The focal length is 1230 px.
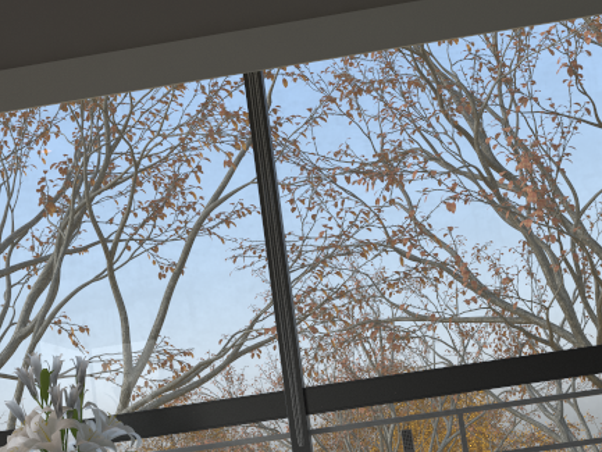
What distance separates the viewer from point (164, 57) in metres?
4.34

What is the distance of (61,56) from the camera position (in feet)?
14.4

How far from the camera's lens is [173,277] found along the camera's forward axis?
1577 centimetres

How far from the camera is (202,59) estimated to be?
4.32 m

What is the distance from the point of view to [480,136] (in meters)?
17.9

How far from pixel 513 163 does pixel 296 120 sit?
1.17 metres

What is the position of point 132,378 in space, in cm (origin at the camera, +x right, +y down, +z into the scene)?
(-225, 206, 1655)

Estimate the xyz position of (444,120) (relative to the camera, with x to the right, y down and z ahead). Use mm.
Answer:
(718, -526, 6190)

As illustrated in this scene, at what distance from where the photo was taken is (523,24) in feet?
13.8

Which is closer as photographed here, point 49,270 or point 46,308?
point 46,308

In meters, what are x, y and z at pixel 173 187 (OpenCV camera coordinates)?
(-1.79, -0.54, 17.43)

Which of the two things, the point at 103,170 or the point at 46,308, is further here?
the point at 103,170

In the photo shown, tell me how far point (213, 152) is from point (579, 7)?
2.67 m

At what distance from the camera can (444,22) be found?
4.23m

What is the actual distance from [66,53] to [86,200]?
12.0m

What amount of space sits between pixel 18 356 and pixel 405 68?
98.1 inches

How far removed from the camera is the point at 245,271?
20.3 feet

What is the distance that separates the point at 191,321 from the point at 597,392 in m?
2.48

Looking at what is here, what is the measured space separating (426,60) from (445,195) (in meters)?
11.3

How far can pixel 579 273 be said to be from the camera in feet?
53.4
